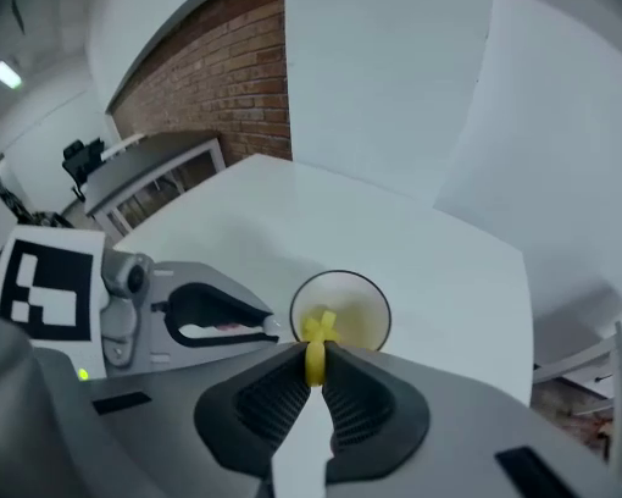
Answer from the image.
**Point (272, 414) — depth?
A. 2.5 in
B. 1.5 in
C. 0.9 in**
A

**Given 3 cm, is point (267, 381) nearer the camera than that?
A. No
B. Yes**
A

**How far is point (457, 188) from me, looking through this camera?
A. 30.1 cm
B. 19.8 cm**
A

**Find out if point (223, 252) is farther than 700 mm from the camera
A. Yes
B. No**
B

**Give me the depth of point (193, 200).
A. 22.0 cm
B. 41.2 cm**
B

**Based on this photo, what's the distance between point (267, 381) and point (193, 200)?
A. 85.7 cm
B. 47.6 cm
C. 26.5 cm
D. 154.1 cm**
B

